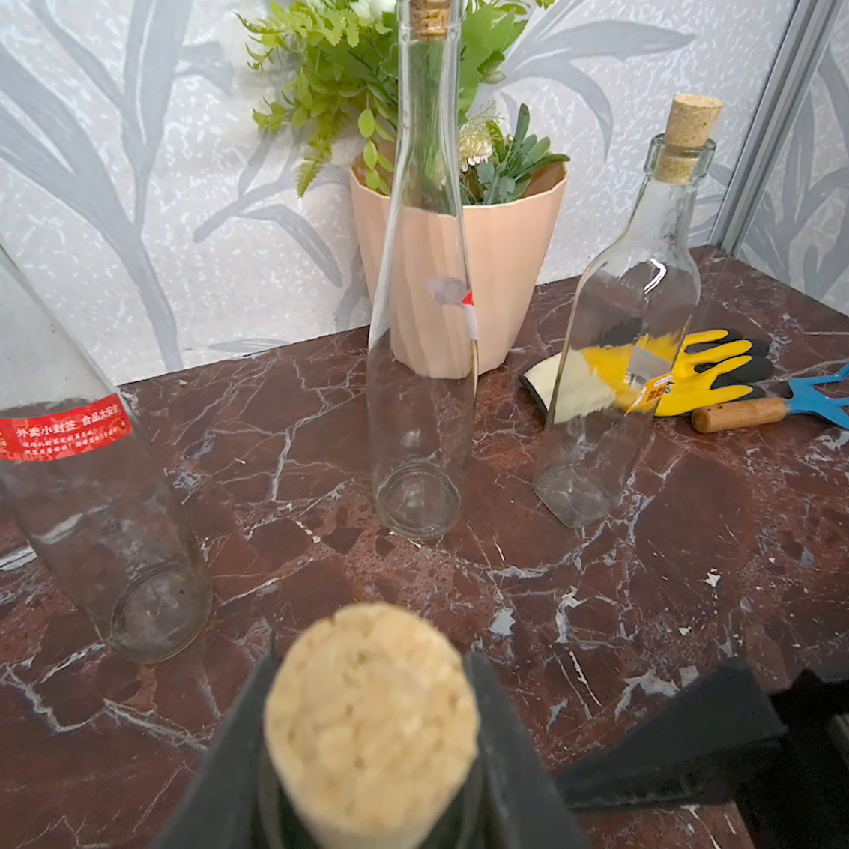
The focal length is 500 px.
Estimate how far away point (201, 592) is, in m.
0.34
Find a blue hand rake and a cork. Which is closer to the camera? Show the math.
Blue hand rake: at (764, 410), depth ≈ 45.9 cm
Cork: at (370, 712), depth ≈ 6.5 cm
Comparison: 6.5 < 45.9
Answer: cork
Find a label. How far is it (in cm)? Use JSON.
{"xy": [45, 438], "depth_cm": 22.1}
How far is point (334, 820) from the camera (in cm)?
5.7
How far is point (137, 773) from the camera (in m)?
0.29
